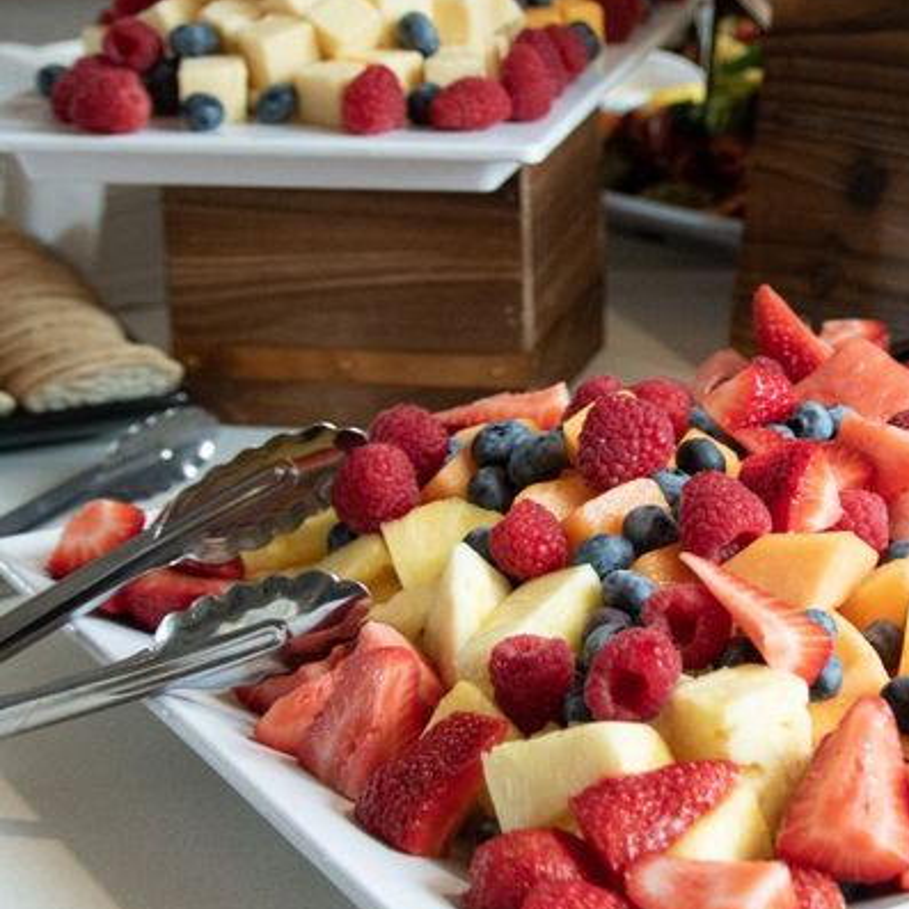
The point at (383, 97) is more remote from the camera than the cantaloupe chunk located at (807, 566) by 30.3cm.
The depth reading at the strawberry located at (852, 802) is 71.7cm.
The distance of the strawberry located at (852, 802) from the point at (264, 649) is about 16.6cm.
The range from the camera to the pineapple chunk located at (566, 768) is 73.5cm.
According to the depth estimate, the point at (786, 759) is 74.6cm from the camera.
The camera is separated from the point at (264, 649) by 80.5cm.
